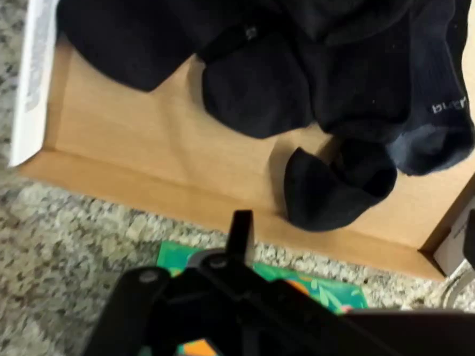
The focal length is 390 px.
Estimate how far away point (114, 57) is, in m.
0.276
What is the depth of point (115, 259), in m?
0.386
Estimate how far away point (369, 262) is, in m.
0.394
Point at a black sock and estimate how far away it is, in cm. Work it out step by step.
Pixel: (359, 71)
Edges: (311, 96), (409, 76)
Size in pixels = sqrt((409 - 311)^2 + (96 - 76)^2) = 100 px
Physical size: about 7.4 cm
Depth = focal length * physical size / size in pixels = 390 * 7.4 / 100 = 28.9 cm
